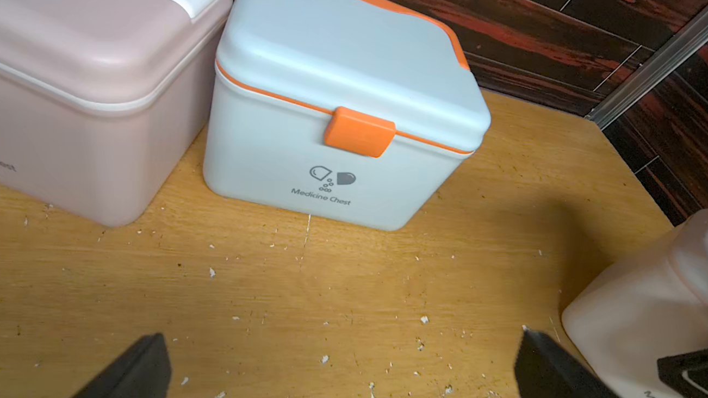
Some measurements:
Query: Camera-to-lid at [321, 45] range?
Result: 10.1 inches
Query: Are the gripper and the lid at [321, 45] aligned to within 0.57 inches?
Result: No
